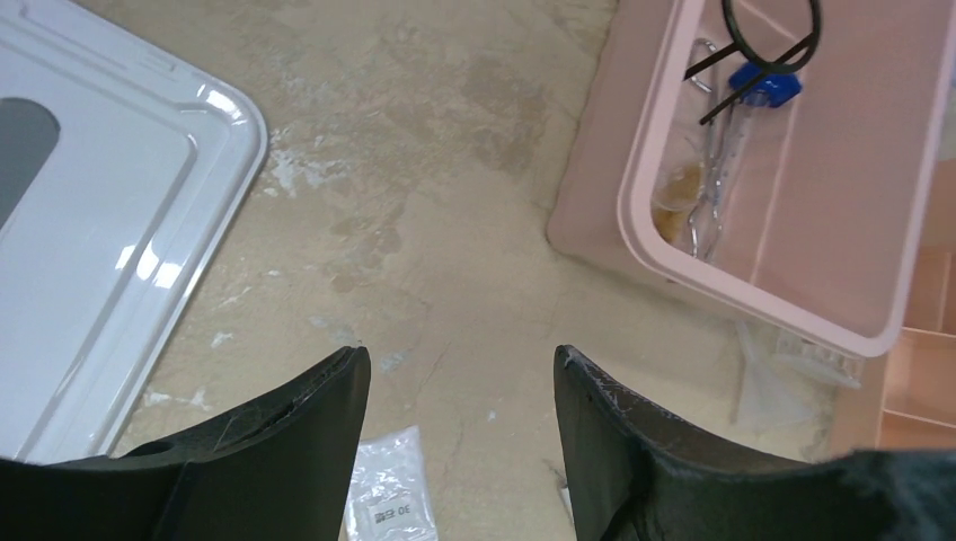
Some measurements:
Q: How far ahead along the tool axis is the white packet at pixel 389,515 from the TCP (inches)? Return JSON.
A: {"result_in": 0.8}
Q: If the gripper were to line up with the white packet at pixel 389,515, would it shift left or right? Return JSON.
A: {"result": "left"}
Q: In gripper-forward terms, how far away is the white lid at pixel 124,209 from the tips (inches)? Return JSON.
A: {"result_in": 5.2}
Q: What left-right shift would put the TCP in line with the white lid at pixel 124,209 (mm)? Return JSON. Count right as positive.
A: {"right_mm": -199}
